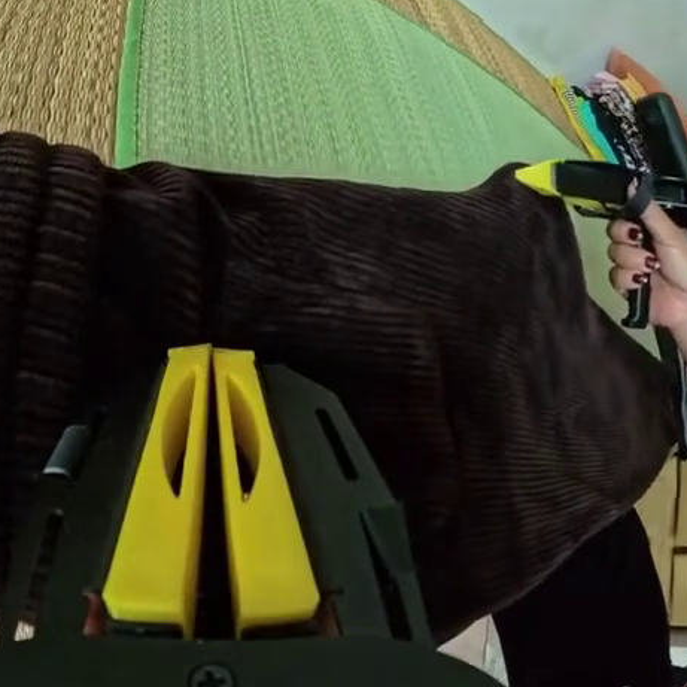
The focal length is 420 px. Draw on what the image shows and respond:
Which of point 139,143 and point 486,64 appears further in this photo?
point 486,64

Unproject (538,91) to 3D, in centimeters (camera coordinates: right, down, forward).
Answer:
(49.1, -57.0, 86.1)

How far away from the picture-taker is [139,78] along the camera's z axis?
23.7cm

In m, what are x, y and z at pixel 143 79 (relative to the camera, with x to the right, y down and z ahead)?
(-0.126, -0.190, 0.239)

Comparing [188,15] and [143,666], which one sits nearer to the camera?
[143,666]

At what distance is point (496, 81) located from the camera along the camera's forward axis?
2.207ft

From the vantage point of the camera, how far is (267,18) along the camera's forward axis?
345mm

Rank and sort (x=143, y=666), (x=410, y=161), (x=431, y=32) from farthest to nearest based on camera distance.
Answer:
(x=431, y=32) → (x=410, y=161) → (x=143, y=666)

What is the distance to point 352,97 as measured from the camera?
37.2cm

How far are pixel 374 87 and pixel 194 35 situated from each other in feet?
0.634

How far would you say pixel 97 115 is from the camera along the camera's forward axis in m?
0.213

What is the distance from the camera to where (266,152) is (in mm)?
283

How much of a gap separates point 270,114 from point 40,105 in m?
0.170

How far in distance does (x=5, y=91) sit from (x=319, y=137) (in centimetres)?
23.6

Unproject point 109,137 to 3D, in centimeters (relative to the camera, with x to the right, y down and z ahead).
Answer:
(-13.5, -13.1, 21.3)

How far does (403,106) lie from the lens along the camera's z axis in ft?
1.383

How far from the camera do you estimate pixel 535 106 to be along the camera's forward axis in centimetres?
77.7

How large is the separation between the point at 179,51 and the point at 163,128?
0.307 feet

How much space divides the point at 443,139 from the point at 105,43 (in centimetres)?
35.3

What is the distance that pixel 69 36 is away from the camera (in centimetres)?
21.5

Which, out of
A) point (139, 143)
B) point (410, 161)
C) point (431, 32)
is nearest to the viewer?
point (139, 143)
